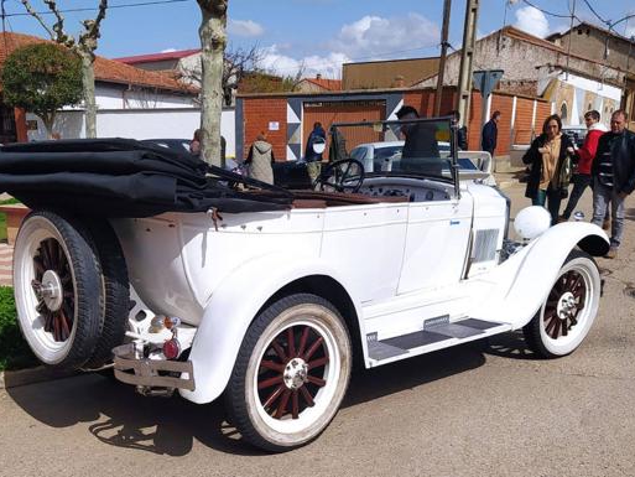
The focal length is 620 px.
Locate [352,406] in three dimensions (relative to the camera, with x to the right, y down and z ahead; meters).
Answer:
(0.22, 1.05, 3.86)

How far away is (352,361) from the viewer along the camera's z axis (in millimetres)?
3526

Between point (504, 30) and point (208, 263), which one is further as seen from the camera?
point (504, 30)

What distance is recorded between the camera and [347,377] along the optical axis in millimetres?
3464

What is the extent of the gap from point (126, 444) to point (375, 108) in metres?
16.7

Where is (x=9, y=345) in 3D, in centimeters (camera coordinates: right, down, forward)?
(-223, 77, 451)

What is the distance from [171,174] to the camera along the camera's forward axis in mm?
2913

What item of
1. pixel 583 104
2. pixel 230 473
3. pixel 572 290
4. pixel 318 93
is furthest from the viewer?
pixel 583 104

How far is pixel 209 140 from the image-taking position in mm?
6801

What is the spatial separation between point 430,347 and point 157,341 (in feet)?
5.19

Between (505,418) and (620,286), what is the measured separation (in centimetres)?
392

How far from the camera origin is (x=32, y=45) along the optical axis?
2318 cm

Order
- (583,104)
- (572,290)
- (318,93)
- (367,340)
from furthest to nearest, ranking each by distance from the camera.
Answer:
(583,104) > (318,93) > (572,290) > (367,340)

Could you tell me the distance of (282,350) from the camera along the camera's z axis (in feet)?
10.7

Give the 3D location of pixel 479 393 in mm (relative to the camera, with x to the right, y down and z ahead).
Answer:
(1064, 1015, 4059)

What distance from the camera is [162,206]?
2.84m

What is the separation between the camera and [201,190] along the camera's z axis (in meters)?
3.02

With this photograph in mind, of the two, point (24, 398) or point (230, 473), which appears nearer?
point (230, 473)

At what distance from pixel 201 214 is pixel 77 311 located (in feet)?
2.50

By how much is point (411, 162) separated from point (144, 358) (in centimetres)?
260

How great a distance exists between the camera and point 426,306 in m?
4.12

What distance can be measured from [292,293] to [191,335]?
1.86ft

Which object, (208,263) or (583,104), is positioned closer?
(208,263)
